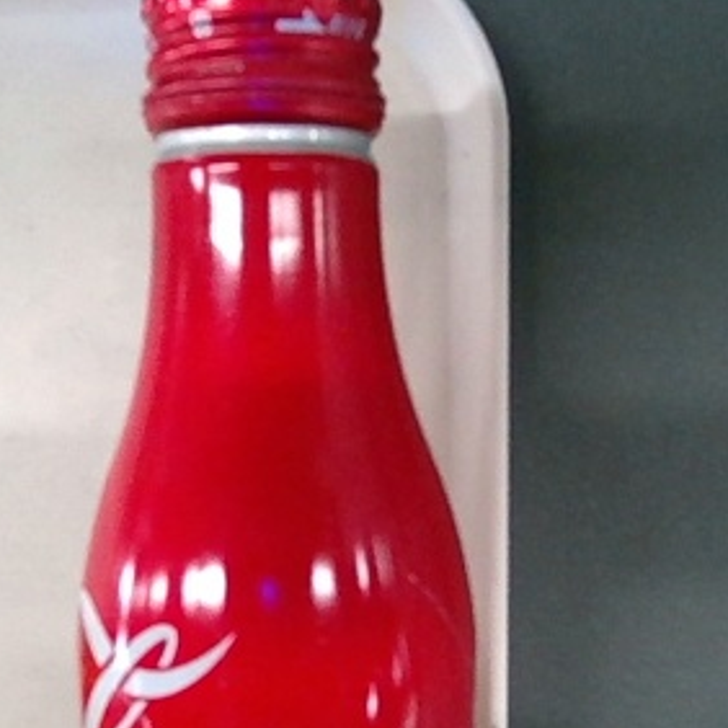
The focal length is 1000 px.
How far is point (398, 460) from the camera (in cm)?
10.8
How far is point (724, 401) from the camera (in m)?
0.175
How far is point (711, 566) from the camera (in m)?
0.179
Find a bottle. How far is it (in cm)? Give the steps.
Position in the image: (274, 628)
Edge pixels: (94, 534), (455, 534)
Apparent size = 455 - 94 = 361 px
Actual size ~ 4.0 cm
Distance from the camera = focal length * actual size / apparent size = 1000 * 4.0 / 361 = 11.1 cm
